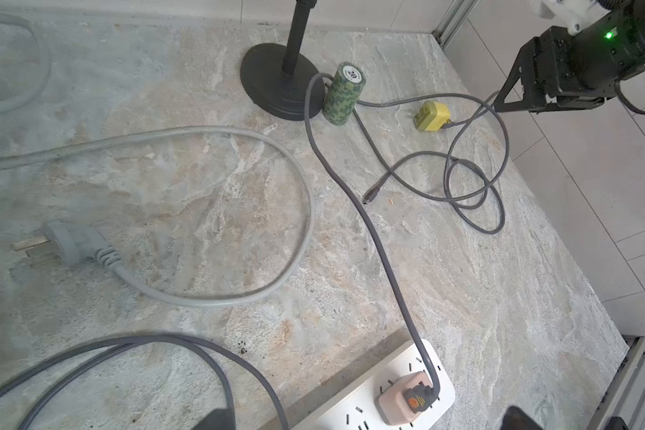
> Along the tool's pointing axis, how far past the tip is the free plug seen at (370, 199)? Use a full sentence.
The fingertips would draw even with the free plug seen at (370, 199) after a forward move of 323 mm.
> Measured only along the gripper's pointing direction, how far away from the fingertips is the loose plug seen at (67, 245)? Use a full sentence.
The loose plug seen at (67, 245) lies ahead of the gripper tips, along the gripper axis, by 148 mm.
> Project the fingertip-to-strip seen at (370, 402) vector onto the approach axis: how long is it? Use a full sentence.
Along the gripper's pointing direction, the strip seen at (370, 402) lies ahead of the fingertips by 132 mm.
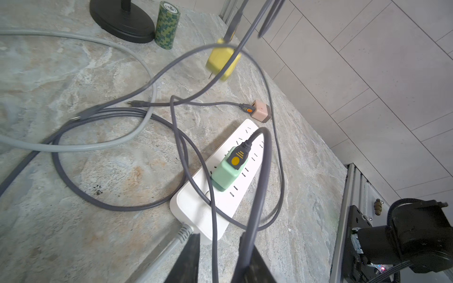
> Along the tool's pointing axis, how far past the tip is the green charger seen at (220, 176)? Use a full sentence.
The fingertips would draw even with the green charger seen at (220, 176) after a forward move of 99 mm.
